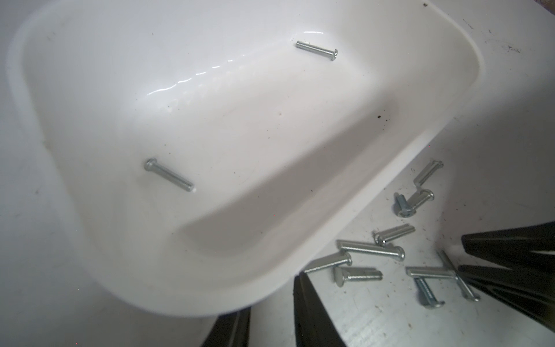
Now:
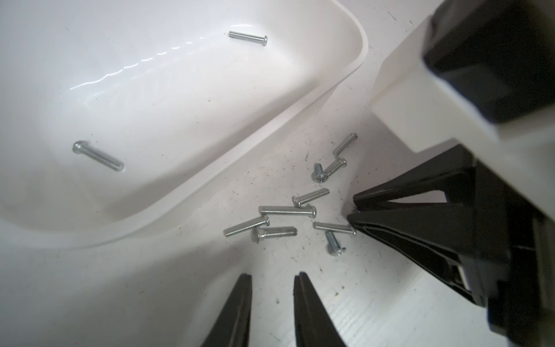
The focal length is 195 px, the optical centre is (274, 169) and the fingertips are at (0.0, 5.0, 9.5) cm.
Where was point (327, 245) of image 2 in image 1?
[415, 295]
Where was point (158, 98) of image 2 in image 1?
[228, 109]
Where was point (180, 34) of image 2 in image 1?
[250, 41]
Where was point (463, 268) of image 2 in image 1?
out of view
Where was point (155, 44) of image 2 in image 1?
[227, 52]
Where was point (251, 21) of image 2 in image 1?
[321, 28]
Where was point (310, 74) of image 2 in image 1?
[384, 87]
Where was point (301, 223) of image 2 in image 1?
[384, 264]
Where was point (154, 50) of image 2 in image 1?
[224, 57]
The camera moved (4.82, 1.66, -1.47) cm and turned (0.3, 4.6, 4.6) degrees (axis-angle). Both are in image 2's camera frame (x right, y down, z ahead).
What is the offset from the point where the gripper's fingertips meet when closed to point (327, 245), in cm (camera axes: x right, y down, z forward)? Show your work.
Same point in image 1: (415, 295)
Lens distortion: small
Corrected for the turn = (415, 295) rotated by (-0.3, -4.6, -4.6) degrees = (402, 279)
Shift in x = 402 − 327 = 75 px
Pixels from centre = 402 − 274 = 128 px
Depth = (focal length × move right − pixels from centre × move ahead) / shift = (195 × 4.82 − 128 × (-1.47)) / 75 = (939.9 − (-188.16)) / 75 = 1128.06 / 75 = 15.0 cm
Right of the camera ≈ 4.1 cm
Down from the camera ≈ 5.5 cm
From the fingertips = (right, down, depth) − fingertips = (4.1, 5.5, 15.0) − (0.0, 5.0, 9.5) = (4.1, 0.5, 5.5) cm
Between the fingers? no
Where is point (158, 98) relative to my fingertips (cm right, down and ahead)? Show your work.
Same point in image 1: (228, 109)
Lens distortion: small
Corrected for the turn = (228, 109) rotated by (-0.3, -4.6, -4.6) degrees = (206, 113)
Shift in x = 206 − 158 = 48 px
Pixels from centre = 206 − 274 = -68 px
Depth = (focal length × move right − pixels from centre × move ahead) / shift = (195 × 4.82 − (-68) × (-1.47)) / 48 = (939.9 − 99.96) / 48 = 839.94 / 48 = 17.5 cm
Right of the camera ≈ -10.4 cm
Down from the camera ≈ -6.0 cm
From the fingertips = (right, down, depth) − fingertips = (-10.4, -6.0, 17.5) − (0.0, 5.0, 9.5) = (-10.4, -11.0, 8.0) cm
Between the fingers? no
